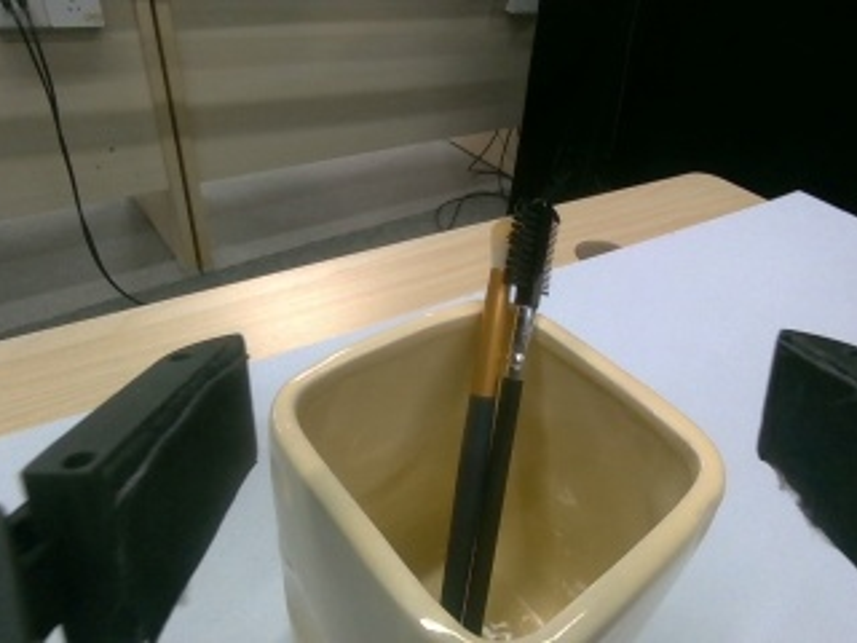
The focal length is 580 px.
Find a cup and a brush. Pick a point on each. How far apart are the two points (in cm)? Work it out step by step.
Cup: pixel (614, 494), depth ≈ 15.9 cm
Brush: pixel (534, 218), depth ≈ 15.4 cm
Difference in the image plane ≈ 7.8 cm
Depth difference = 15.9 - 15.4 = 0.5 cm
Straight-line distance = sqrt(difference in the image plane^2 + depth difference^2) = sqrt(7.8^2 + 0.5^2) = 7.8 cm
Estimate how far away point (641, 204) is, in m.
0.55
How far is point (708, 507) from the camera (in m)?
0.12
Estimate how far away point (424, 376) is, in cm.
16.4
